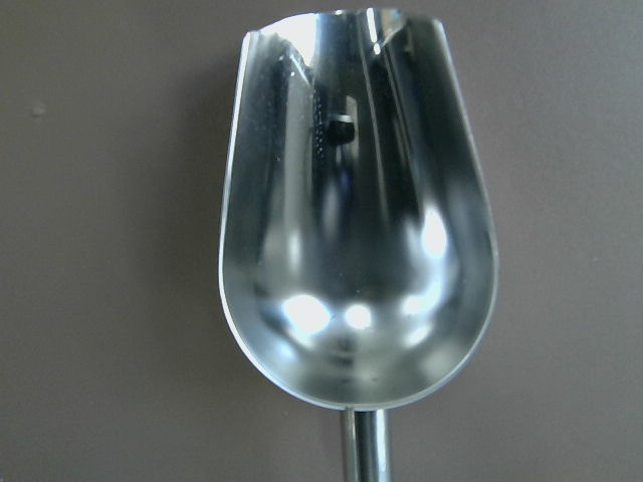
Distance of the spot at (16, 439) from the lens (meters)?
0.244 meters

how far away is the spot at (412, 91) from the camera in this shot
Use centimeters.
17.7 centimeters

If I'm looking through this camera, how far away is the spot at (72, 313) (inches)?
8.9 inches

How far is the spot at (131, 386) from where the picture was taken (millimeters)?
231 millimeters

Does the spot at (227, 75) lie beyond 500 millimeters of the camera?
no

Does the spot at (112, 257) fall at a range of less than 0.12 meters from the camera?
no

